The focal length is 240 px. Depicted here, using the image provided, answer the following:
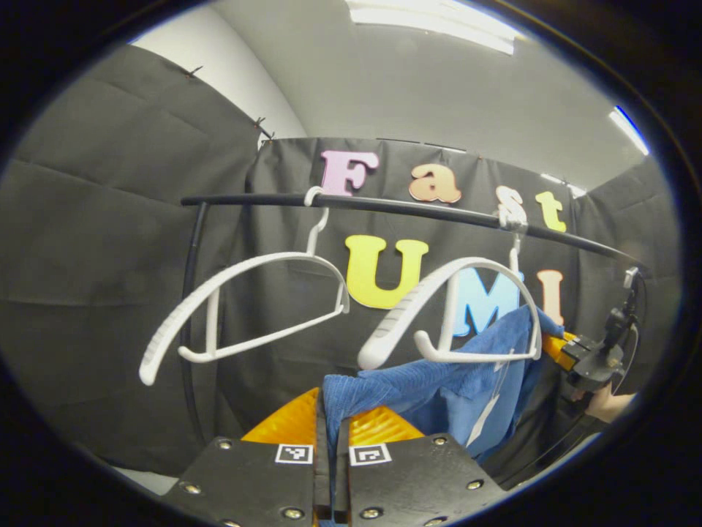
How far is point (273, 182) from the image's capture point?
1.05 meters

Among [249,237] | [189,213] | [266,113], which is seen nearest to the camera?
[189,213]

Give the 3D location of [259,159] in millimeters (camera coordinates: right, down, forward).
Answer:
(-483, -653, 1083)

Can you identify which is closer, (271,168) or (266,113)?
(271,168)

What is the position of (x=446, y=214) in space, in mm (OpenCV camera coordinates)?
(111, -63, 247)

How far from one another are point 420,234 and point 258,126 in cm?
115.3

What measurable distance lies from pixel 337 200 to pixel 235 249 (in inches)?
33.86

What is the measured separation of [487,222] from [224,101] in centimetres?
125.8

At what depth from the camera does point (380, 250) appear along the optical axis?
39.21 inches

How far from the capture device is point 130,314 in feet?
1.52

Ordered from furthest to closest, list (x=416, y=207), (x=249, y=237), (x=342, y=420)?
(x=249, y=237), (x=416, y=207), (x=342, y=420)

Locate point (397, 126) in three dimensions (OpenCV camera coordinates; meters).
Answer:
(0.646, -1.953, 2.449)

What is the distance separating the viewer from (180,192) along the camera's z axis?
0.67 m

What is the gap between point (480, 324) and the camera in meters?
0.83

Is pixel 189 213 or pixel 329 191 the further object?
pixel 329 191

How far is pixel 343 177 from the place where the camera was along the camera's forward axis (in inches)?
41.69

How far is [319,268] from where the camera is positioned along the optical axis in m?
0.97

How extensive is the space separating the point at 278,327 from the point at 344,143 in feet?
3.54

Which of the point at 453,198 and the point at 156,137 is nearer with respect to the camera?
the point at 156,137

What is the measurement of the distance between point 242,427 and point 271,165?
1498mm

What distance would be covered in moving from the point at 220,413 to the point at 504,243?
155.2cm

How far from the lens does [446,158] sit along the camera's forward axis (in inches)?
41.26

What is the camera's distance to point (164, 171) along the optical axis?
22.22 inches
